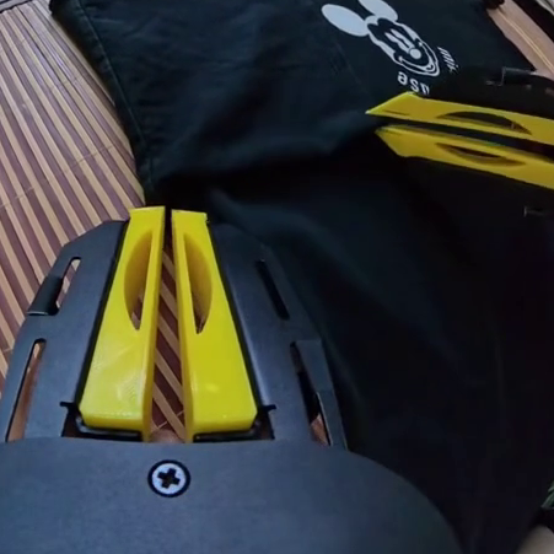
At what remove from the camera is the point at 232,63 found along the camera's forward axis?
266 mm

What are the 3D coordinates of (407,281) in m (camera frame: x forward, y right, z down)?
(0.272, 0.102, 0.006)

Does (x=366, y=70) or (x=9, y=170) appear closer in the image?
(x=9, y=170)

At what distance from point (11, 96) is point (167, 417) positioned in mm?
290

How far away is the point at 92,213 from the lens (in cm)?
21.3

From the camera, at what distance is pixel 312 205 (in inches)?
10.13

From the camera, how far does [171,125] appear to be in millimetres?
230

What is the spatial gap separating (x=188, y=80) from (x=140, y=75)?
40 millimetres

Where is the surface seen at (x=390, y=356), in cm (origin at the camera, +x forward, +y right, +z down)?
(25.3, 8.4, 5.8)

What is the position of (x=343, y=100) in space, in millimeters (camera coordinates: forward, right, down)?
(287, 67, -152)

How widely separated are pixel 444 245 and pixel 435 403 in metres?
0.128

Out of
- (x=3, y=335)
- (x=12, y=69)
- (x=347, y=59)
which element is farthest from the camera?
(x=347, y=59)

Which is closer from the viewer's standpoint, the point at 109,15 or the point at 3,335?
the point at 3,335

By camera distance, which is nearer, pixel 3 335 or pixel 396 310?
pixel 3 335

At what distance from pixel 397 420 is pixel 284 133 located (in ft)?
0.759

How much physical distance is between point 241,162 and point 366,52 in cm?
22.8

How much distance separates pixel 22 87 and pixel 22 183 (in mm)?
104

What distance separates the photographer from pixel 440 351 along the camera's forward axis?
10.66 inches

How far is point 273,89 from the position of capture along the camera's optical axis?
10.64 inches

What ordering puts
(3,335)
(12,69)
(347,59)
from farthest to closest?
(347,59)
(12,69)
(3,335)

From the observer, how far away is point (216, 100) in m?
0.250

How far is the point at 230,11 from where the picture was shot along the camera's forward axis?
285 mm

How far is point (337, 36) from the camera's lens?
0.322 meters
